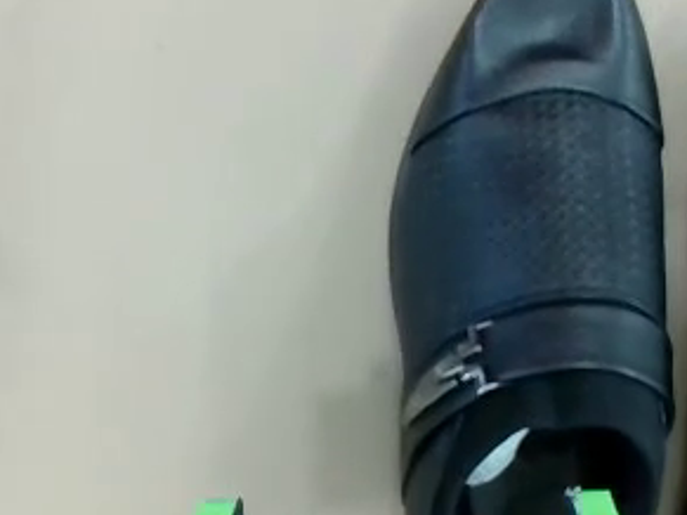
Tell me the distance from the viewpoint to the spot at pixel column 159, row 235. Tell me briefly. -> 0.316 m from the camera.
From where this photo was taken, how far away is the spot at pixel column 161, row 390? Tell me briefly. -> Depth: 0.317 m.
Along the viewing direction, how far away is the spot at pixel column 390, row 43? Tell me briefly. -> 0.315 m.
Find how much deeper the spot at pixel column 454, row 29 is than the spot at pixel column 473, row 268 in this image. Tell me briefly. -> Roughly 0.050 m.
